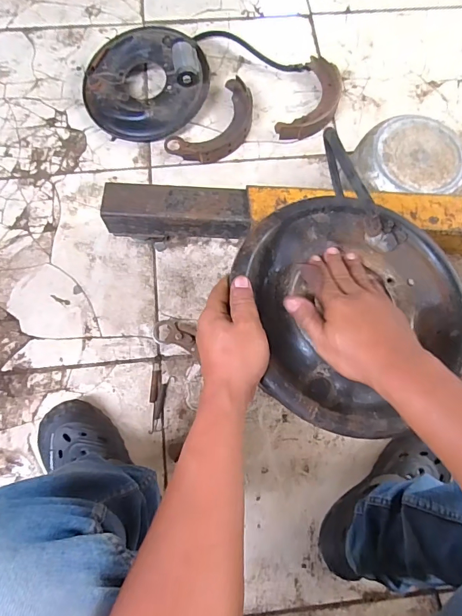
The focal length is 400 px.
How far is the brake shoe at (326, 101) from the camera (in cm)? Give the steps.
Edges: (324, 58), (281, 140)
Physical size parallel to the image plane ≈ 20.2 cm
Apparent size = √((324 - 281)² + (140 - 58)²) = 93 px
Depth = focal length × physical size / apparent size = 400 × 20.2 / 93 = 86.9 cm
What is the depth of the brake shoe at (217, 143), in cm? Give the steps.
Edges: (170, 154), (244, 83)
Physical size parallel to the image plane ≈ 22.0 cm
Apparent size = √((244 - 170)² + (154 - 83)²) = 103 px
Depth = focal length × physical size / apparent size = 400 × 22.0 / 103 = 85.4 cm
